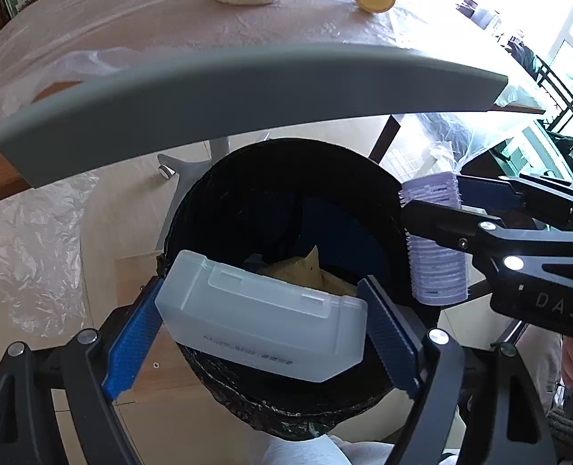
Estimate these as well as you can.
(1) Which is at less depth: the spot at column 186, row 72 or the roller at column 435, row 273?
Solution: the spot at column 186, row 72
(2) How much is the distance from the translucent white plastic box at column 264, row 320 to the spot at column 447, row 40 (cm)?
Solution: about 26.6 cm
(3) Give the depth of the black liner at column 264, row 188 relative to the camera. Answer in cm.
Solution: about 27.1 cm
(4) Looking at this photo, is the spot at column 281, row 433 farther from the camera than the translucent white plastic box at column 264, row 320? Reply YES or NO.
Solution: YES
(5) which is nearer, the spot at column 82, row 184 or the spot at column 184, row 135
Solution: the spot at column 184, row 135
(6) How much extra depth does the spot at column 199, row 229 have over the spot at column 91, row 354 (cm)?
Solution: about 17.0 cm
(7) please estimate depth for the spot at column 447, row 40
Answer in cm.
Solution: about 17.3 cm
